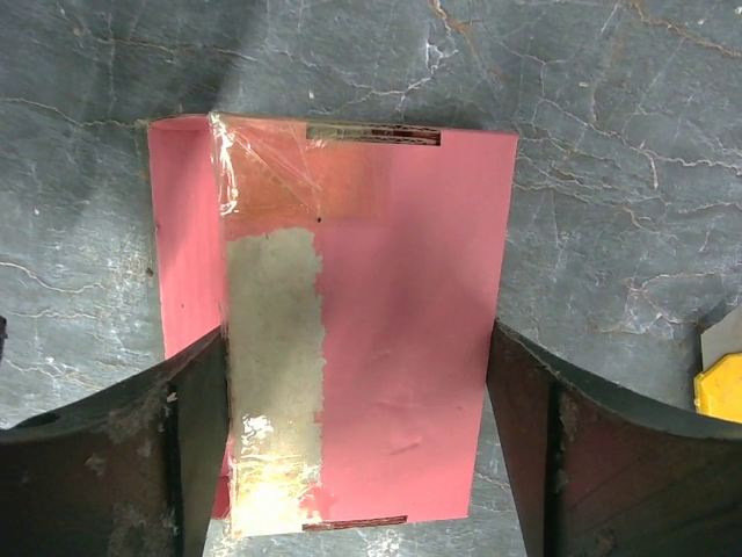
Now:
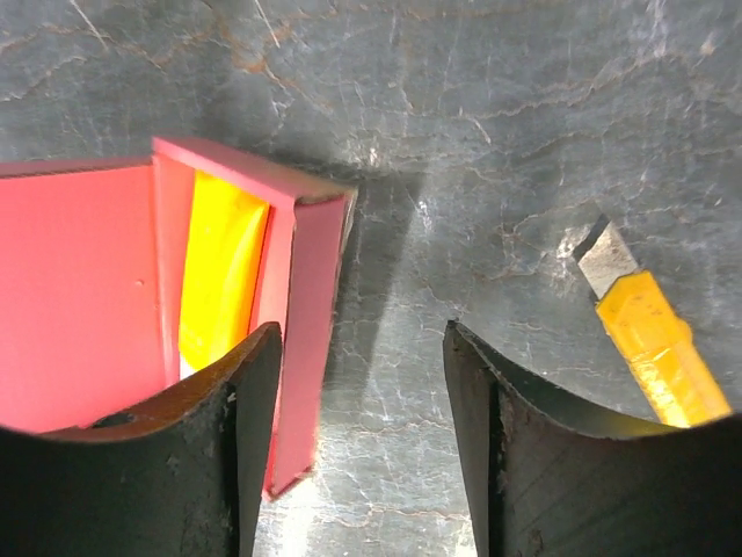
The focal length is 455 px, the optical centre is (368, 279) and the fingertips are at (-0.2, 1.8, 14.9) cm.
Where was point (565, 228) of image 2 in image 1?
[687, 294]
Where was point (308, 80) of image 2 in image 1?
[486, 34]
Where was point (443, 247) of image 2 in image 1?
[568, 288]
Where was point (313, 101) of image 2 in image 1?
[482, 64]
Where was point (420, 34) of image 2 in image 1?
[636, 37]
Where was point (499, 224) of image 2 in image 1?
[631, 276]
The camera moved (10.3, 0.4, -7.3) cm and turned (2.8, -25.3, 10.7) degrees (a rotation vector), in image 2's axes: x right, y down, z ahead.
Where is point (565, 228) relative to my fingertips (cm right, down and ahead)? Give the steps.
In image 1: (687, 294)
Lens distortion: small
Corrected for the turn = (687, 294) rotated by (-2.8, 25.3, -10.7) degrees = (1162, 208)
Shift in x = 1162 − 565 = 597 px
Pixels from centre = 1162 − 368 = 794 px
Depth = (focal length × move right − pixels from centre × move ahead) ÷ shift = (455 × 10.3 − 794 × (-7.3)) ÷ 597 = (4686.5 − (-5796.2)) ÷ 597 = 10482.7 ÷ 597 = 17.6 cm
Right of the camera = (x − centre x) × depth ÷ focal length = (565 − 368) × 17.6 ÷ 455 = 7.6 cm
Down from the camera = (y − centre y) × depth ÷ focal length = (228 − 279) × 17.6 ÷ 455 = -2.0 cm
Offset = (right, down, depth) − fingertips = (7.6, -2.0, 17.6) − (-0.2, 1.8, 14.9) = (7.8, -3.8, 2.7) cm
If I closed now, would that point be between the fingertips? no
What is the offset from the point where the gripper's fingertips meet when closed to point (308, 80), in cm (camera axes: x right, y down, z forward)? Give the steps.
In image 1: (486, 34)
Lens distortion: small
Corrected for the turn = (486, 34) rotated by (-2.8, 25.3, -10.7) degrees = (675, -30)
Shift in x = 675 − 308 = 367 px
Pixels from centre = 675 − 368 = 307 px
Depth = (focal length × move right − pixels from centre × move ahead) ÷ shift = (455 × 10.3 − 307 × (-7.3)) ÷ 367 = (4686.5 − (-2241.1)) ÷ 367 = 6927.6 ÷ 367 = 18.9 cm
Right of the camera = (x − centre x) × depth ÷ focal length = (308 − 368) × 18.9 ÷ 455 = -2.5 cm
Down from the camera = (y − centre y) × depth ÷ focal length = (80 − 279) × 18.9 ÷ 455 = -8.3 cm
Offset = (right, down, depth) − fingertips = (-2.5, -8.3, 18.9) − (-0.2, 1.8, 14.9) = (-2.3, -10.1, 4.0) cm
If I closed now, would that point be between the fingertips? no
